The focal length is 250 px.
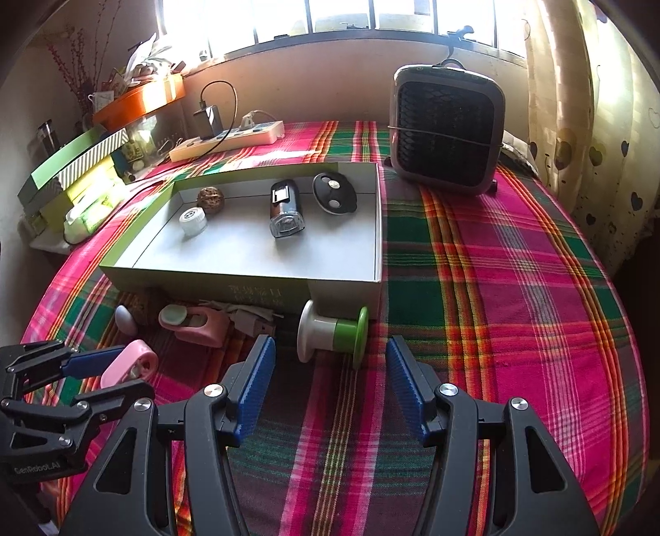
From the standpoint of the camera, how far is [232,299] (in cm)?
15.4

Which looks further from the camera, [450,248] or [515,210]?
[515,210]

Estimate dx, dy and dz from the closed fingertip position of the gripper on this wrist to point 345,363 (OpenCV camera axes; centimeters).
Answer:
(0.9, 1.1, 0.5)

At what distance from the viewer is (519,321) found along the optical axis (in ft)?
0.441

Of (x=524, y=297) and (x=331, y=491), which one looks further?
(x=524, y=297)

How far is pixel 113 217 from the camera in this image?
30.8 cm

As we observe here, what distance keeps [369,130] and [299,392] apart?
0.445 m

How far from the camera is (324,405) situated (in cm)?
12.0

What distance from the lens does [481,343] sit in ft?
0.427

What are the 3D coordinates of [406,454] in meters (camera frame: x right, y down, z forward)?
(0.038, 0.086, 0.097)

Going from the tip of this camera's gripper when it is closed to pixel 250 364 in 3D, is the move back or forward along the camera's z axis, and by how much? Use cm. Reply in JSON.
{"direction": "back", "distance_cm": 3.7}

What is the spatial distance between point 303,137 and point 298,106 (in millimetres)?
191

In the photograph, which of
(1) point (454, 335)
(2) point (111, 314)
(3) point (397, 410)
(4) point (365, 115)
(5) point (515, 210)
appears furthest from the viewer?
(4) point (365, 115)

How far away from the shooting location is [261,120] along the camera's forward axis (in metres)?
0.499

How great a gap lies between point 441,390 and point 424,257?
4.87 inches

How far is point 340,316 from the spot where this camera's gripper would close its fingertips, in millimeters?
28

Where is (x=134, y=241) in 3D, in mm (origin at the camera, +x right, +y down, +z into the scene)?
(-200, -36, 206)

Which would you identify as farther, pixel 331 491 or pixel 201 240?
pixel 201 240

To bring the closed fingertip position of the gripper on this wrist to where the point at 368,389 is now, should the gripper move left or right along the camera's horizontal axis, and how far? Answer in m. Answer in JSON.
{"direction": "right", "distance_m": 0.021}

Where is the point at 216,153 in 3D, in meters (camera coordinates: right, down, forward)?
(-0.213, -0.236, 0.413)

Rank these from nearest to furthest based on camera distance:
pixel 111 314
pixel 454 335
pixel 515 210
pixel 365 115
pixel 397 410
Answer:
pixel 397 410, pixel 454 335, pixel 111 314, pixel 515 210, pixel 365 115

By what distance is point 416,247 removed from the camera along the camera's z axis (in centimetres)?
18.9

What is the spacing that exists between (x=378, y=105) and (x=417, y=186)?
1.202ft

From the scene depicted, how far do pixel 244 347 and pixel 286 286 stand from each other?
0.049 m

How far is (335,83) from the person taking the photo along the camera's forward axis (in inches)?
17.80

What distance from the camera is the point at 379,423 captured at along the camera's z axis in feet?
0.362

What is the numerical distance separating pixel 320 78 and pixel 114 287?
56.5 cm
